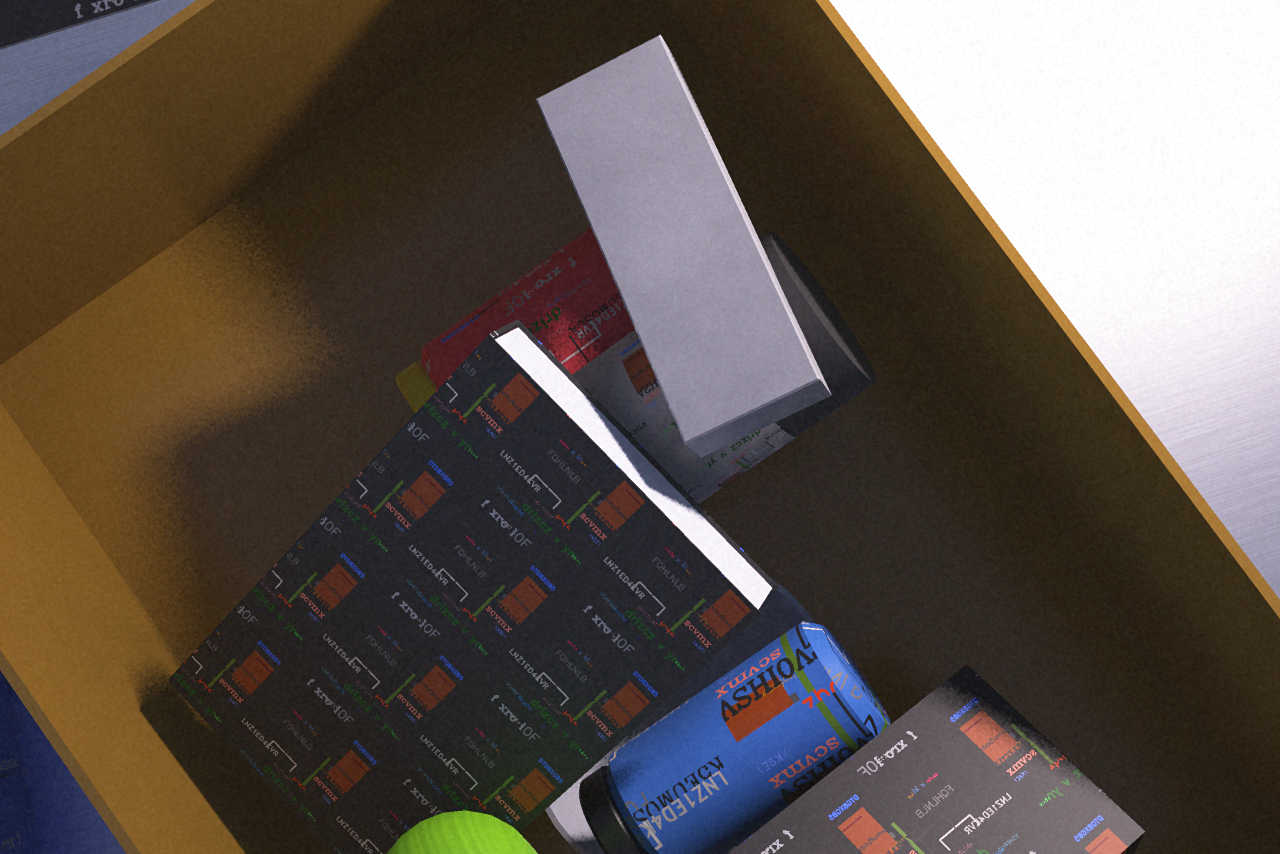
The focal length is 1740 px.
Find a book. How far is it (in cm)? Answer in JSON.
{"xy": [473, 612], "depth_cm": 68.9}
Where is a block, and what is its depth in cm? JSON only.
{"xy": [681, 249], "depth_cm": 67.4}
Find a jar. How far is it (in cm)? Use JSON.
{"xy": [735, 750], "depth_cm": 72.6}
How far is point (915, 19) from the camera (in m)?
0.890
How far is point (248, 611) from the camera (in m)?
0.718
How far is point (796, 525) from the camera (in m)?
0.865
